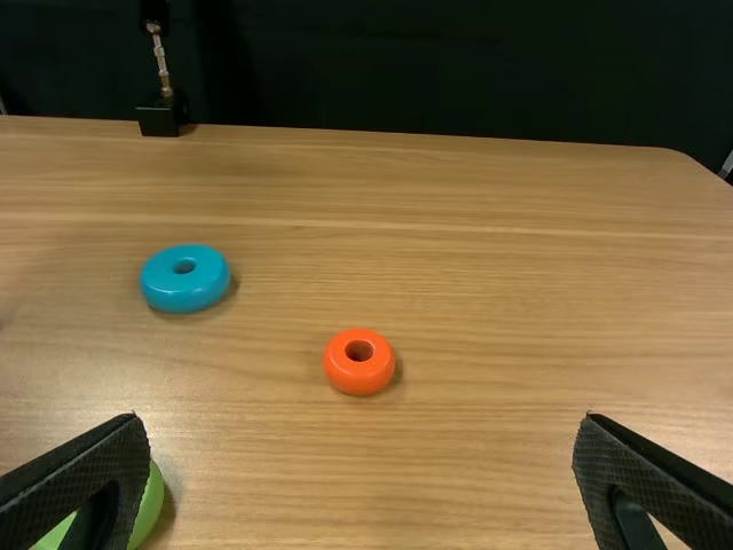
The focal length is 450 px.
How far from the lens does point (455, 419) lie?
0.845ft

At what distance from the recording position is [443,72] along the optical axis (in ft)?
2.156

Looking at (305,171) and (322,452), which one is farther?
(305,171)

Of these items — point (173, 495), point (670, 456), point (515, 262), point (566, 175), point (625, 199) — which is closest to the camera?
point (670, 456)

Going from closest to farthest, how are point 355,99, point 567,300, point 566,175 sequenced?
point 567,300, point 566,175, point 355,99

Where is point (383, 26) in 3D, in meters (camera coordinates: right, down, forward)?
(0.034, -0.355, 0.626)

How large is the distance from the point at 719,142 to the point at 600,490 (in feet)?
2.778

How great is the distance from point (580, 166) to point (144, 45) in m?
0.636

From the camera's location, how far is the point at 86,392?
0.845ft

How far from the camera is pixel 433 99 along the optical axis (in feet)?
2.232

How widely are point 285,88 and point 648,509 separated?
0.712 metres

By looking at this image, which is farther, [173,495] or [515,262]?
[515,262]

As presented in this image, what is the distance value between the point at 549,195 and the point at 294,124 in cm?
41.7

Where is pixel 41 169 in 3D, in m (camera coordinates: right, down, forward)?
(-0.338, -0.115, 0.468)

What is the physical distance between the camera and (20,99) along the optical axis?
27.97 inches

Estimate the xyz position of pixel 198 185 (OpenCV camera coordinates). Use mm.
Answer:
(-165, -95, 457)

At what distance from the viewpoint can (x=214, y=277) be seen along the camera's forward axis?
316 millimetres

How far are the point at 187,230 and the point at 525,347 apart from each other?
0.294 metres

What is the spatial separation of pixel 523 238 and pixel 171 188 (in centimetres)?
34.9

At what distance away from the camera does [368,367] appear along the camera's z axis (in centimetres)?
25.9

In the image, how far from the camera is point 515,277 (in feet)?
1.200

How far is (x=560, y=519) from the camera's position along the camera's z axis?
216mm

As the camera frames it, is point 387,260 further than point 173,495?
Yes
